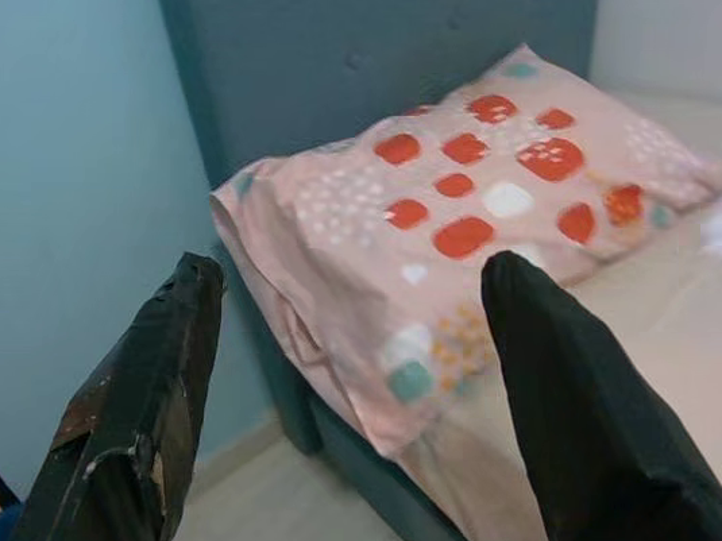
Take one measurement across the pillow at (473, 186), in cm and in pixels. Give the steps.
Real span ≈ 59.2 cm
Edges: (281, 342), (593, 89)
Apparent span = √((593 − 281)² + (342 − 89)²) = 402 px
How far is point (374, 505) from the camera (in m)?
0.903
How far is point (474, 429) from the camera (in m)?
0.576
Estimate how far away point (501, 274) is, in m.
0.102
